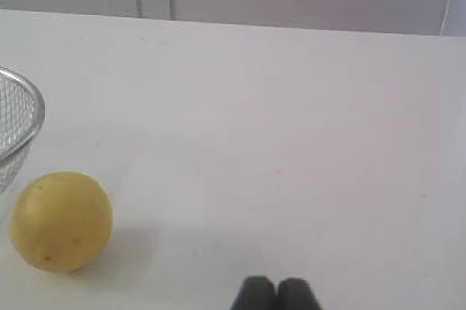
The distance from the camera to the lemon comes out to three hundred twenty millimetres.
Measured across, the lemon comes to fifty-eight millimetres.
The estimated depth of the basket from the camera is three hundred eighty millimetres.
